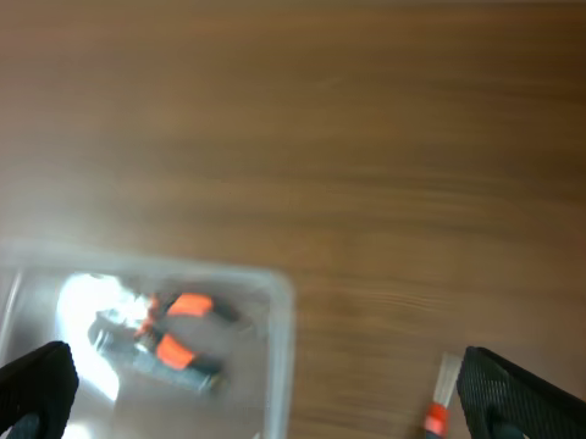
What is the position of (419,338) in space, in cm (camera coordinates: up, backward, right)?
(-11.3, -38.3, 11.9)

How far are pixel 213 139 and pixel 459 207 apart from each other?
0.916 ft

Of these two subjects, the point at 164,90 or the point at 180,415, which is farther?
the point at 164,90

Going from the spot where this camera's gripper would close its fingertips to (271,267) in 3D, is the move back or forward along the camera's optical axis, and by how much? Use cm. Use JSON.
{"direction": "forward", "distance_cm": 31.4}

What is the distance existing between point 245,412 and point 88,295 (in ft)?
0.67

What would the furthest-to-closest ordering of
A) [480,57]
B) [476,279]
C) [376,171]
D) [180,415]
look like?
[480,57]
[376,171]
[476,279]
[180,415]

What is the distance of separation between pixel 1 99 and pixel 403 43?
1.687 ft

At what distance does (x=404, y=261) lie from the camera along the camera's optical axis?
40.6 centimetres

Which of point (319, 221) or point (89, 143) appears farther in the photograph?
point (89, 143)

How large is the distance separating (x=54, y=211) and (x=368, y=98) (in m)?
0.39

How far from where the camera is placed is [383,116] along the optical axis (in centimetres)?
45.7

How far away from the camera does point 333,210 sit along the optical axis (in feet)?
1.39

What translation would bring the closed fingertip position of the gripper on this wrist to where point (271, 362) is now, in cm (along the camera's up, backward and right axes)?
(-10.3, -28.6, -1.4)

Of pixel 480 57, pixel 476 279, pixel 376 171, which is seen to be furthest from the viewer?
pixel 480 57

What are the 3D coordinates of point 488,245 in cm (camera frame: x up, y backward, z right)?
(-2.6, -40.8, 19.5)

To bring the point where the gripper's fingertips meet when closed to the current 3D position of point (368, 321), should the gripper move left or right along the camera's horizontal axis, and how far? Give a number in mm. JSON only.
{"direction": "right", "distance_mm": 79}

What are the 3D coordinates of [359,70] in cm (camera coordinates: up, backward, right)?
(17.8, -47.7, 7.9)

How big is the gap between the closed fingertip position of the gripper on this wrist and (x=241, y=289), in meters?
0.31

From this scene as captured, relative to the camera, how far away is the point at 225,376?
37.8 cm

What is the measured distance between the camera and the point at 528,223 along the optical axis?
0.41 m

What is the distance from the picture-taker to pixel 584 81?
1.516 ft

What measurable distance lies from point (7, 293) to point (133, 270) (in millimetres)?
143

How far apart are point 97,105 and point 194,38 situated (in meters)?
0.15

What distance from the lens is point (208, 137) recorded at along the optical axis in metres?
0.46

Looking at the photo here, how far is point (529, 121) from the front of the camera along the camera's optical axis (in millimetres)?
449

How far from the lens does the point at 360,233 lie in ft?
1.37

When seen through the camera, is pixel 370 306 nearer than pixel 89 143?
Yes
